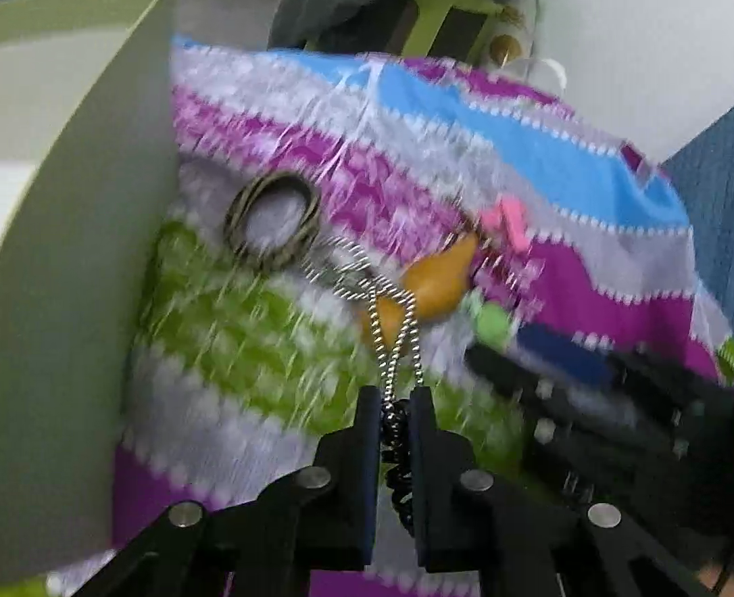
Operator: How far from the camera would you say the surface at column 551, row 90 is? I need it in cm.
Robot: Approximately 48.1 centimeters
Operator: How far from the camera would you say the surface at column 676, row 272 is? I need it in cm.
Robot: Approximately 23.8 centimeters
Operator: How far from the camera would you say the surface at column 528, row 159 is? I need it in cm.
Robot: Approximately 28.1 centimeters
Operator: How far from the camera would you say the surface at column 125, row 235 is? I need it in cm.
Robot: Approximately 12.1 centimeters
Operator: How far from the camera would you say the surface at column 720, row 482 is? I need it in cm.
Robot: Approximately 8.6 centimeters
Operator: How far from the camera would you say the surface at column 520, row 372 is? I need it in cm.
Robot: Approximately 16.7 centimeters
